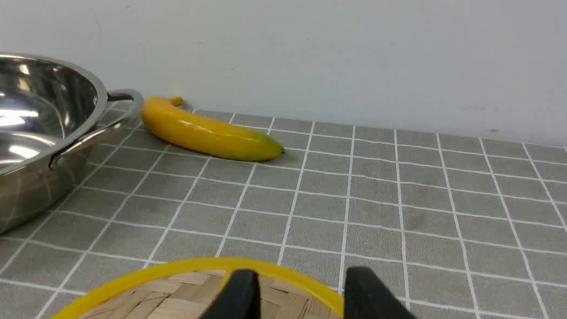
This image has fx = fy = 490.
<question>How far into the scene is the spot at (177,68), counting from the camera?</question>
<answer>59.2 cm</answer>
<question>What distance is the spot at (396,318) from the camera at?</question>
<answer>8.9 cm</answer>
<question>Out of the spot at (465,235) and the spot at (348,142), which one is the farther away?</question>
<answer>The spot at (348,142)</answer>
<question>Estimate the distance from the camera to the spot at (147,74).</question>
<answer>60.3 cm</answer>
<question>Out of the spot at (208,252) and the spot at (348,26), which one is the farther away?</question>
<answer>The spot at (348,26)</answer>
